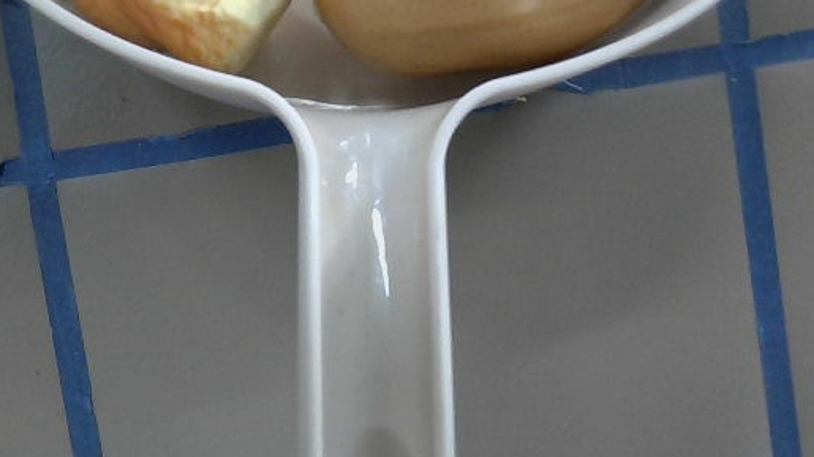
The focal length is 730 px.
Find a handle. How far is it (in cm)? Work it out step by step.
Pixel: (376, 336)
Endpoints: (301, 380), (452, 378)
Apparent size = √((452 − 301)² + (380 − 378)²) = 151 px
Physical size ≈ 2.9 cm
Distance = focal length × physical size / apparent size = 730 × 2.9 / 151 = 14.0 cm
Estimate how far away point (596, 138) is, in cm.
25.5
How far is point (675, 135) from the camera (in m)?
0.255
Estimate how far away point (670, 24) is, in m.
0.174
